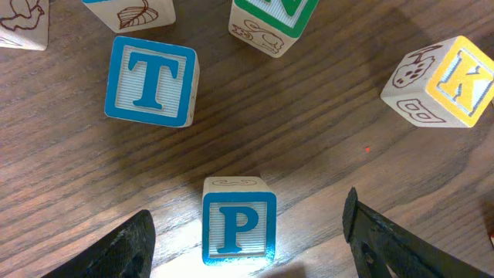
Prompt: Robot, how far forward along the gripper's axis is the blue-lettered cube at pixel (153, 76) from your fingertips in m? No need to be exact.
Response: 0.02

Prompt: How far to the side of the end effector does the yellow-sided cube at pixel (438, 91) lie in m? No need to be exact.
Response: right: 0.08

Prompt: Determine if the end effector, advanced 0.08 metres along its pointing direction, would still be short of the yellow-sided cube at pixel (438, 91). (yes/no)
Response: no

Prompt: Should the end effector go left or right so it's aligned with the blue-lettered cube at pixel (153, 76)?
Response: left

